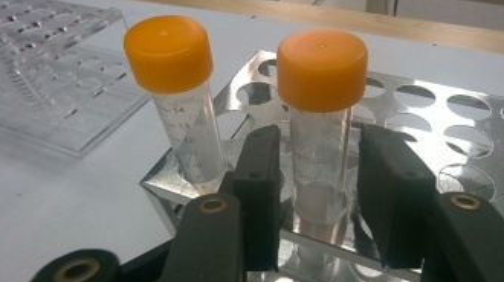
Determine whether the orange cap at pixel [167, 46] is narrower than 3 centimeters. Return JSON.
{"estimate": true}
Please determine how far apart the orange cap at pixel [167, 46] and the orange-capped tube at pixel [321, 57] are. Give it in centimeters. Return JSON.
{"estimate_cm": 3.8}
